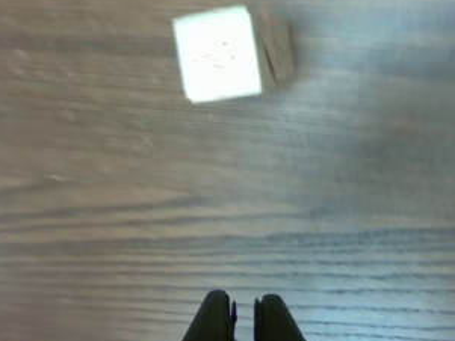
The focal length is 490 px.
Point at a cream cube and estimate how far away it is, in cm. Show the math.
Location: (236, 59)
Edge pixels: (227, 7), (242, 95)
Span in the image = √((242 - 227)² + (95 - 7)²) = 89 px
True span ≈ 3.2 cm
Depth = focal length × true span / span in the image = 490 × 3.2 / 89 = 17.6 cm
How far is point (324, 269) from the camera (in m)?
0.279
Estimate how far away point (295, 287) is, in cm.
28.5
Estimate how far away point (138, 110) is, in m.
0.292
